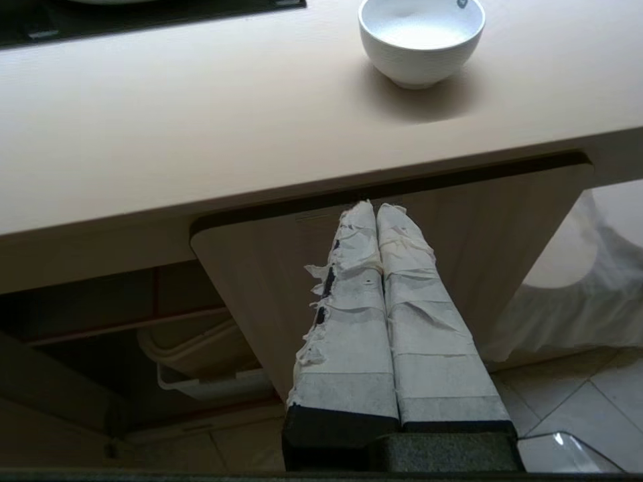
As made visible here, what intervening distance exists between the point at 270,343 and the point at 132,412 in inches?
24.31

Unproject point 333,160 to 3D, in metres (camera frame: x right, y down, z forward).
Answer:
(0.010, -0.070, 0.377)

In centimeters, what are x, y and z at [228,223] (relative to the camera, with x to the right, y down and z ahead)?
(-8.1, -1.6, 38.9)

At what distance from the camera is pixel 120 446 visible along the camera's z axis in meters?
0.98

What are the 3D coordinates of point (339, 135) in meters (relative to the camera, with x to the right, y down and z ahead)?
(0.017, -0.095, 0.395)

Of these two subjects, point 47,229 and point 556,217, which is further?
point 556,217

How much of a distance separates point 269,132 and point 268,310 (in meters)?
0.23

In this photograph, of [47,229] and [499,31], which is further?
[499,31]

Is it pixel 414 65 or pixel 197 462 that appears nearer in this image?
pixel 414 65

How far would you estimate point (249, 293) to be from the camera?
19.63 inches

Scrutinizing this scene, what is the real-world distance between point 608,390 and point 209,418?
3.341ft

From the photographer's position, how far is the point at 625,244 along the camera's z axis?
80.1cm

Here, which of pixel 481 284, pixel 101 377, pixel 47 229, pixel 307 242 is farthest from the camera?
pixel 101 377

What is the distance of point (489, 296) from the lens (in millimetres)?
646

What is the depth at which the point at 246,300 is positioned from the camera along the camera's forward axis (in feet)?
1.67

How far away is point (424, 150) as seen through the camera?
14.88 inches

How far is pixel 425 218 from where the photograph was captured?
43.4cm

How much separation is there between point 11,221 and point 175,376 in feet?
2.11

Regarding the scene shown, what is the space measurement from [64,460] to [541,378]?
1109 mm

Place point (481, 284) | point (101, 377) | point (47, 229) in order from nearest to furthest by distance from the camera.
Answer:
1. point (47, 229)
2. point (481, 284)
3. point (101, 377)

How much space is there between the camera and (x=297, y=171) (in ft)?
1.22

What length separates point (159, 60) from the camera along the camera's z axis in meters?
0.48

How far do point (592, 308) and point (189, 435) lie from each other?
97.3 centimetres
